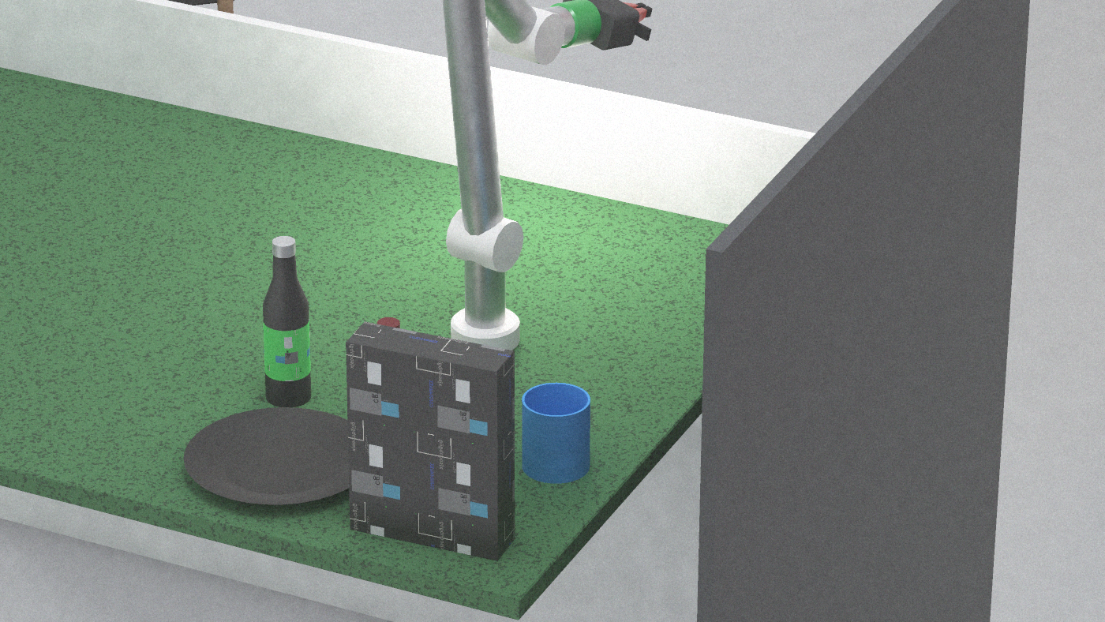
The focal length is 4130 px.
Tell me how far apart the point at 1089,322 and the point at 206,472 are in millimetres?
2536

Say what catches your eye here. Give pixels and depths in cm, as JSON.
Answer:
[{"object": "bottle", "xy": [286, 331], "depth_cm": 536.4}, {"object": "plate", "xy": [271, 456], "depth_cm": 529.9}]

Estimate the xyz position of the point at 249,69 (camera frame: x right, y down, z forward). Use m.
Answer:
(-0.451, -0.358, 6.134)

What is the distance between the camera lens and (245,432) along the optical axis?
5.341 metres

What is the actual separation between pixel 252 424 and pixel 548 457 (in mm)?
405

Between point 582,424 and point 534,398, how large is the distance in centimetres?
8.4

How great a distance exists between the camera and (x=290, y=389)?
5405 mm

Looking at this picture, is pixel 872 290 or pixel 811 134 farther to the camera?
pixel 811 134

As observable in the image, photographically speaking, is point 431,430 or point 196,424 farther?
point 196,424

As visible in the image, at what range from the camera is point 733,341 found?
4742 millimetres

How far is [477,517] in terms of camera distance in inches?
199.47

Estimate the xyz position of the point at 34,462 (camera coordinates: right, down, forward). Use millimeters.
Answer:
(-664, 195, 5291)

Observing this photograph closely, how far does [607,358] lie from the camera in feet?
18.168

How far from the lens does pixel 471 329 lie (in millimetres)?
5535

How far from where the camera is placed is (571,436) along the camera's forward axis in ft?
17.134

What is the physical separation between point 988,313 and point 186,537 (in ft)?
5.060

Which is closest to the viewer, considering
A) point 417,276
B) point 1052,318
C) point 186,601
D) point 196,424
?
point 196,424

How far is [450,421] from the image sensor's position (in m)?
5.017
